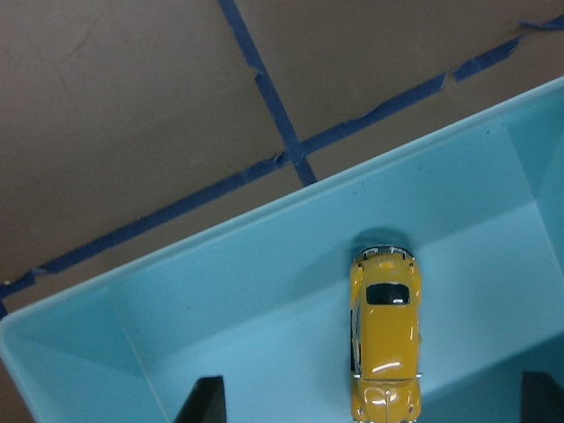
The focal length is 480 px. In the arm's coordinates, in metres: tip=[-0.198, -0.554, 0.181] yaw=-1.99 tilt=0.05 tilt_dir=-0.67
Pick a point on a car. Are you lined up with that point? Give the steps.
Car: pixel (386, 296)
Spot straight below the gripper: (350, 289)
Offset right in the image ≈ 0.022 m
Offset up in the image ≈ -0.002 m
Image right, in the arm's axes = (cos(yaw), sin(yaw)) = (cos(-1.99), sin(-1.99)) = (-0.407, -0.913)
Image up, in the arm's axes = (-sin(yaw), cos(yaw)) = (0.913, -0.407)
Move = offset right × image right + offset up × image up = 0.022 × (-0.407, -0.913) + (-0.002) × (0.913, -0.407) = (-0.011, -0.019) m
Target = tip + move = (-0.198, -0.554) + (-0.011, -0.019) = (-0.209, -0.573) m
Distance to move = √((-0.011)² + (-0.019)²) = 0.022 m
Lined up (within 0.02 m)? 0.022 ≥ 0.02, so no
